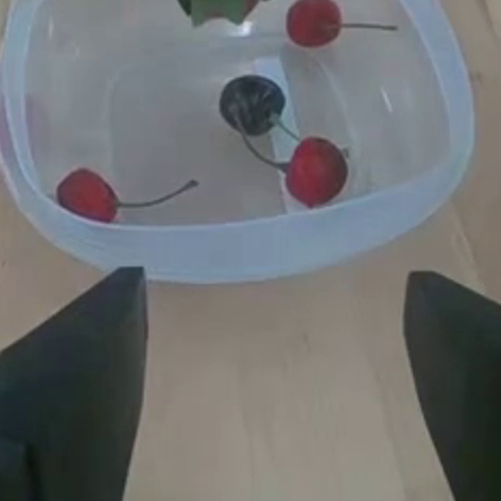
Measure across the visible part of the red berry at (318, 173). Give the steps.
Real span ≈ 2.2 cm
Endpoints: (290, 159), (342, 185)
Span in pixels = sqrt((342 - 290)^2 + (185 - 159)^2) = 58 px
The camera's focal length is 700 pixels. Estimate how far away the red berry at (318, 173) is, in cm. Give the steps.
Depth = focal length * real span / span in pixels = 700 * 2.2 / 58 = 26.6 cm
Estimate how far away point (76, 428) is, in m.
0.068
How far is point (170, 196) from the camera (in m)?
0.278
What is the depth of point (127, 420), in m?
0.092
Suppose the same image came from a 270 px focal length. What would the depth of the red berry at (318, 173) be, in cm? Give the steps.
Depth = focal length * real span / span in pixels = 270 * 2.2 / 58 = 10.2 cm
